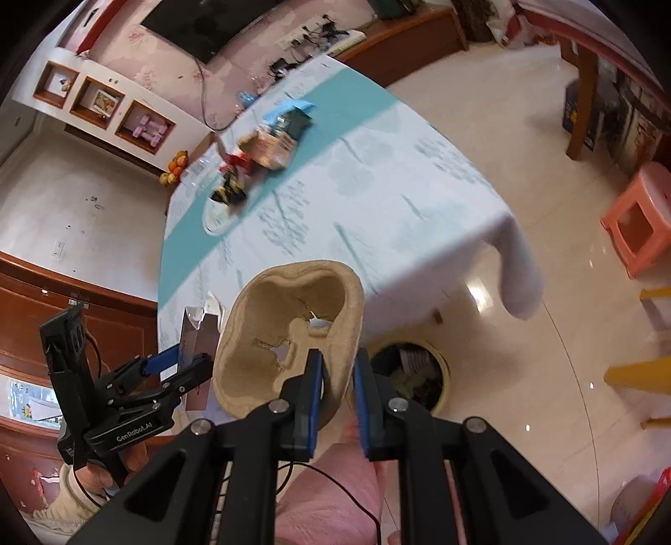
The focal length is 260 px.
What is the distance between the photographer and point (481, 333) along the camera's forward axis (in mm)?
710

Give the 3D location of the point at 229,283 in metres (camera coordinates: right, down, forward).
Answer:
(-0.159, -0.008, 0.359)

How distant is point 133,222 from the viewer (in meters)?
2.062

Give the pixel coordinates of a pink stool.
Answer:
(638, 218)

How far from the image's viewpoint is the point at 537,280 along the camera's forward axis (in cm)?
25.7

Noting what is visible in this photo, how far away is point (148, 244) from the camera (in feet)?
7.115

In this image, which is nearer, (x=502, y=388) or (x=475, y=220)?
(x=475, y=220)

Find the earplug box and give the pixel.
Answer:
[197, 340]

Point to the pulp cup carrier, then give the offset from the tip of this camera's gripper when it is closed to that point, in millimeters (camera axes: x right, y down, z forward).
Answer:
[289,331], offset (-33, -7, 45)

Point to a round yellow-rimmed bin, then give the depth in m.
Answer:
[411, 373], 0.723 m

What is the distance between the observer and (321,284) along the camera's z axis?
152 mm

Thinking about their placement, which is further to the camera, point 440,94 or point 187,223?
point 440,94

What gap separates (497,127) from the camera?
2.618 feet

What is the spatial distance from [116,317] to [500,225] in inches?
100.93

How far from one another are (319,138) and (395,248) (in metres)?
0.227

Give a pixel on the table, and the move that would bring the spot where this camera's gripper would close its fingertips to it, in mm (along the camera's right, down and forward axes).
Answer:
(378,201), offset (42, -126, 122)

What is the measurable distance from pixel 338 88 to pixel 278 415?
486 mm

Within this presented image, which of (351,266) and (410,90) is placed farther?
(410,90)

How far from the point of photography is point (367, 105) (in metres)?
0.301

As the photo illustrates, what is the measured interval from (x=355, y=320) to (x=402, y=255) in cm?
12.2

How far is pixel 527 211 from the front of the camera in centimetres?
69.4

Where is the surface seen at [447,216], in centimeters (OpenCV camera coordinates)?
(9.9, -6.5, 20.9)
